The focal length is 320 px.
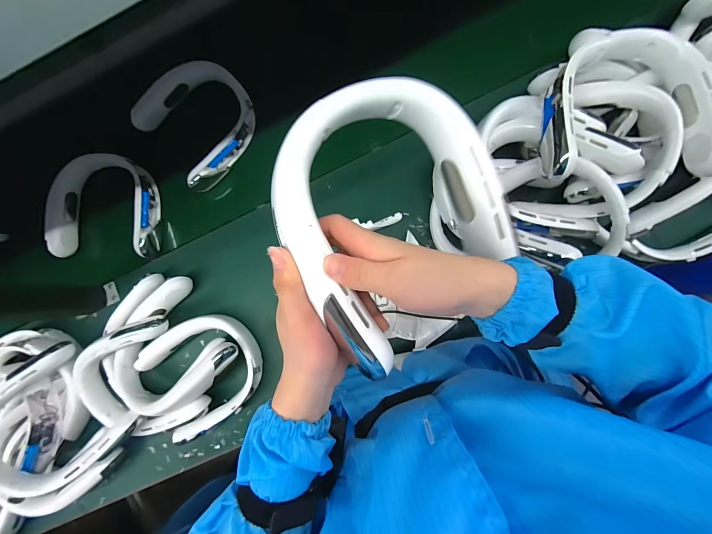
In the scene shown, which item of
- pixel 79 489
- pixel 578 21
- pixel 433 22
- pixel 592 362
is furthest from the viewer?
pixel 433 22

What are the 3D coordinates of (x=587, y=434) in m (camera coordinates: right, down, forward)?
(0.151, 0.109, 0.205)

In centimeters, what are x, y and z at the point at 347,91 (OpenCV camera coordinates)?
(-0.6, -12.5, 22.5)

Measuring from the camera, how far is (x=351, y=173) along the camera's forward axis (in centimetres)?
59.5

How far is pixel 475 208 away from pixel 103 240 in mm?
775

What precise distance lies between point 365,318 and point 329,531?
0.159 m

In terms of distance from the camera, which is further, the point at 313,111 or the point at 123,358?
the point at 123,358

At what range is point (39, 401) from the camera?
540mm

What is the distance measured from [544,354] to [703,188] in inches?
18.10

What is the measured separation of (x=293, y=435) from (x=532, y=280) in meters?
0.202

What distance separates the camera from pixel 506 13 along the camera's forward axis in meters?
0.690

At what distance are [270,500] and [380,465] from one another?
8.6cm

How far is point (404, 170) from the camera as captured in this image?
580mm

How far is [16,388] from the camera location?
500 mm

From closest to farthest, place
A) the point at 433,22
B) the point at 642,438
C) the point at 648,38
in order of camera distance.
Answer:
the point at 642,438 < the point at 648,38 < the point at 433,22

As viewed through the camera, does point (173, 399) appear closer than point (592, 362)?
No

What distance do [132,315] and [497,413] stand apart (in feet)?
1.989

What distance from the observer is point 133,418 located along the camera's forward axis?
0.530 m

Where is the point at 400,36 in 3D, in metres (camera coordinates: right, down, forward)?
(0.112, -0.576, 0.790)

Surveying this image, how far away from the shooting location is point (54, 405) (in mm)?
558

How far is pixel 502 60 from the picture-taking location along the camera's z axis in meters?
0.744

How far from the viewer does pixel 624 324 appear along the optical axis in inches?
8.47

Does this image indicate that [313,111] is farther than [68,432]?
No
